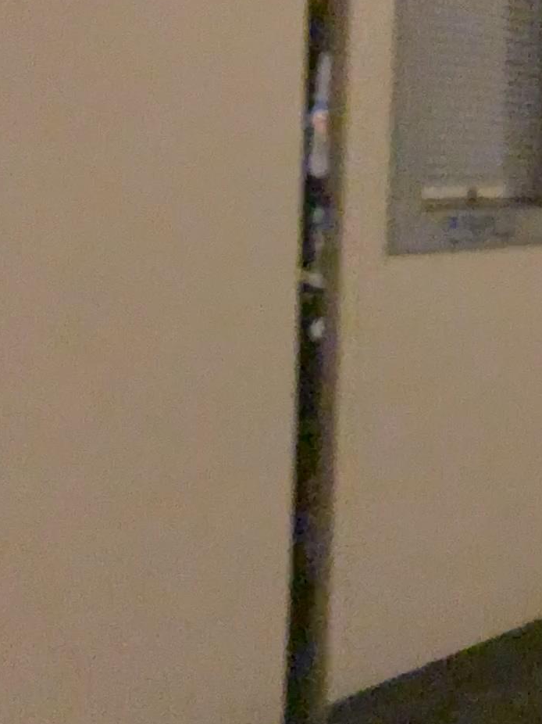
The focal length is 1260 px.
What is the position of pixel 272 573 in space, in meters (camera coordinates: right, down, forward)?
(0.01, 0.57, 3.46)

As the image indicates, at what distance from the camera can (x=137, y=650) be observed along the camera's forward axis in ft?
10.0

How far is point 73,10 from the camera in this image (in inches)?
104

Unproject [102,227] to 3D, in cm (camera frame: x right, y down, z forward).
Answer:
(-37, -30, 279)

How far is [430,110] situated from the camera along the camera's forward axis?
3.74 metres

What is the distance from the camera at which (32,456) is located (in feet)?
8.94

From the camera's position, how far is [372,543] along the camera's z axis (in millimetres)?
3745

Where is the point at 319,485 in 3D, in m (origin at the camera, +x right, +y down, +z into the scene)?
(0.14, 0.34, 3.52)

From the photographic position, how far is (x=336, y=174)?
3372 millimetres

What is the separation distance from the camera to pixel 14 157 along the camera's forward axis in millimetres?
2583

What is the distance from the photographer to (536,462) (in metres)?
4.47

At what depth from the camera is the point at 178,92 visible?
290cm

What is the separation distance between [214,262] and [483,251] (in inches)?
49.5
